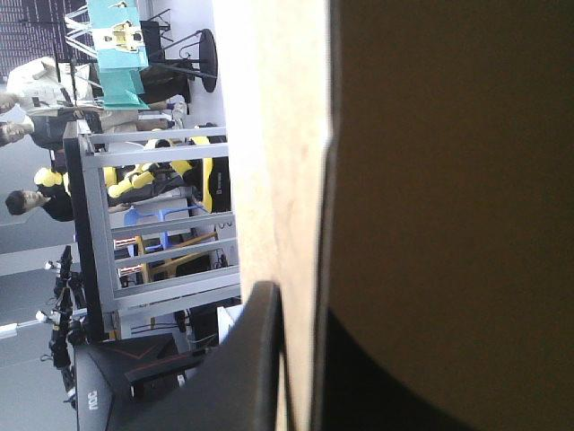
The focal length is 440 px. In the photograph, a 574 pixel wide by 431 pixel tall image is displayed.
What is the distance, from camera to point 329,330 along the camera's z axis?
0.088m

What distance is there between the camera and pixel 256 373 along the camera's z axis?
0.073 m

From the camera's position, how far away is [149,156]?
1.380 meters

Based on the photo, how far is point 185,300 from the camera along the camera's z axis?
61.43 inches

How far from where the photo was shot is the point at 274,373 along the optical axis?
0.082 meters

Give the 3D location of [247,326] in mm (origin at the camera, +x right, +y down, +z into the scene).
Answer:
(-7, 27, 90)

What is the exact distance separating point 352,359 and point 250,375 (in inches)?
0.72

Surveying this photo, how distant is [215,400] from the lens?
6.5 centimetres

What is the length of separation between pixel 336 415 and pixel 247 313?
3.7 cm

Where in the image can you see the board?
(288,134)

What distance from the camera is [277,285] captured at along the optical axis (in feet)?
0.361

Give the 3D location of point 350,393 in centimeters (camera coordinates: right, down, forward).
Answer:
(1.0, 3.0, 6.7)

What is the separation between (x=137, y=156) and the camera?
1.366 metres
